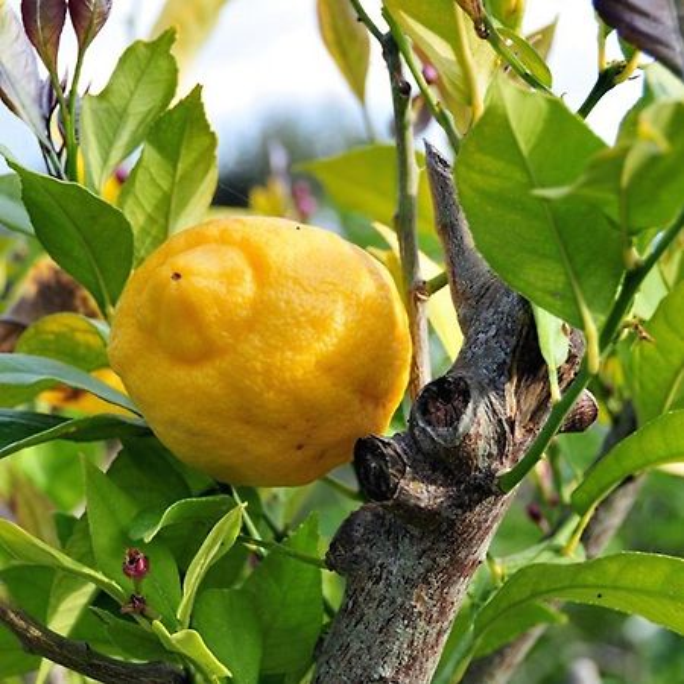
Which has the larger distance to the camera, the green leaf located at column 535, row 224 or the small branch located at column 423, row 82? Answer in JSON.
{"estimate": "small branch"}
Quick one: depth of the yellow lemon located at column 262, row 348? Give it in inches. Roughly is fine. Answer in JSON.
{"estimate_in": 19}
farther from camera: the point at column 202, row 167 or the point at column 516, row 327? Answer in JSON.
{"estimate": "point at column 202, row 167"}
How far is the point at column 578, row 584 from me, looking through this camera? Give it in inches. Roughly is fine. Answer in JSON.
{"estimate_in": 21}
I'd like the distance from the camera to the point at column 122, row 256. Give it in inches. Roughly is fine. Answer in JSON.
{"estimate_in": 22}
What's the spatial distance between the green leaf located at column 535, row 224 and the yellow lemon located at column 262, row 348? Give it in inches. Roughly is fine. Answer in JSON.
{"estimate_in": 3}
